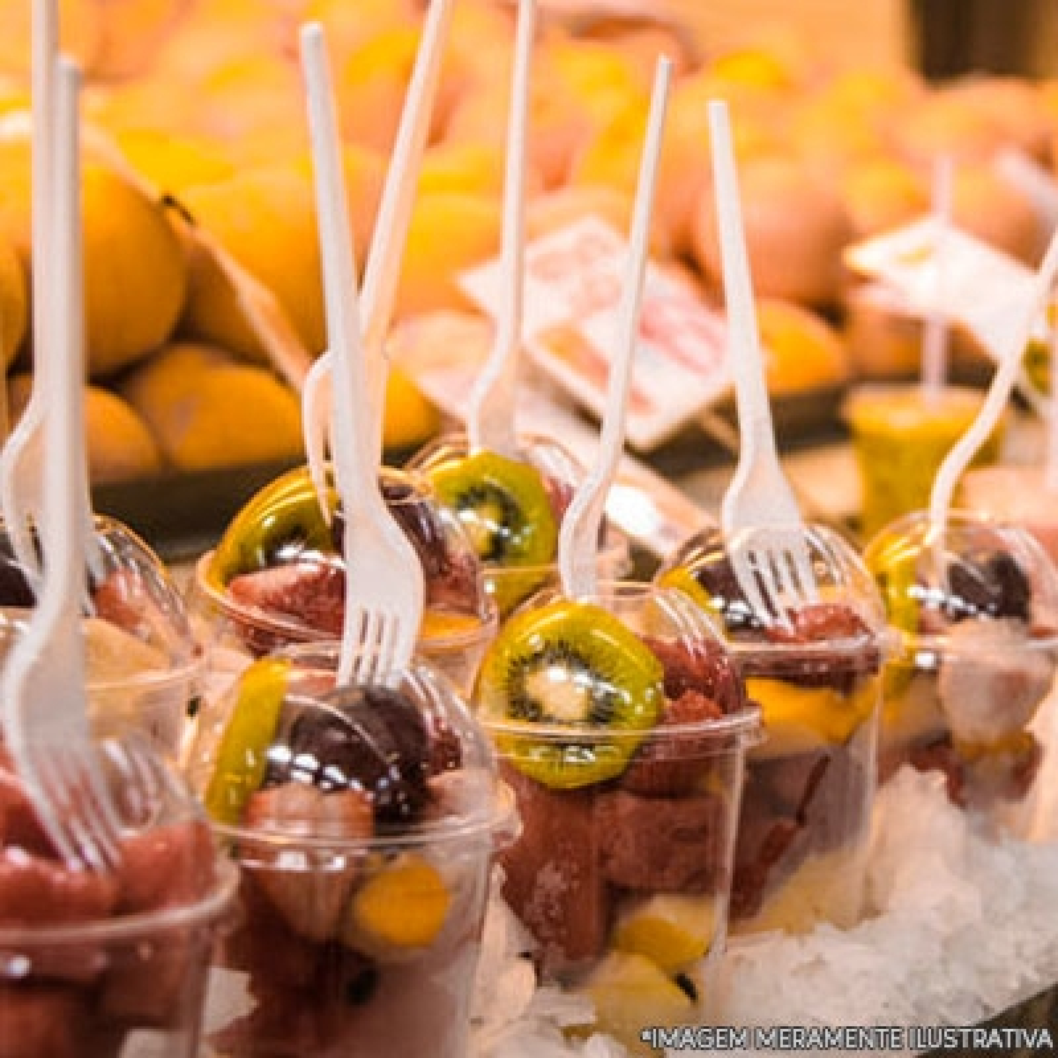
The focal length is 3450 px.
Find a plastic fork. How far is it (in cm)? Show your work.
Pixel: (355, 421)
Endpoints: (312, 24), (386, 675)
Size in the image = √((386 - 312)² + (675 - 24)²) = 655 px
Physical size ≈ 16.4 cm
Distance from the camera = focal length × physical size / size in the image = 3450 × 16.4 / 655 = 86.4 cm
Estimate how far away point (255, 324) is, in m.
1.243
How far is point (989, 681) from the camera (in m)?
1.114
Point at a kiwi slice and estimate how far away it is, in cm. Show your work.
Pixel: (570, 692)
Endpoints: (530, 610), (611, 778)
Size in the image = √((611 - 530)² + (778 - 610)²) = 187 px
Physical size ≈ 5.0 cm
Distance from the camera = focal length × physical size / size in the image = 3450 × 5.0 / 187 = 92.2 cm
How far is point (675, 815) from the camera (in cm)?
93.1
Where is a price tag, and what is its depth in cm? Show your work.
Pixel: (590, 329)
Endpoints: (492, 261), (714, 401)
Size in the image = √((714 - 492)² + (401 - 261)²) = 262 px
Physical size ≈ 10.8 cm
Distance from the camera = focal length × physical size / size in the image = 3450 × 10.8 / 262 = 142.2 cm
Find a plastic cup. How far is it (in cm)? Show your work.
Pixel: (800, 728)
Endpoints: (804, 533), (812, 926)
Size in the image = √((812 - 804)² + (926 - 533)²) = 393 px
Physical size ≈ 11.8 cm
Distance from the camera = focal length × physical size / size in the image = 3450 × 11.8 / 393 = 103.6 cm
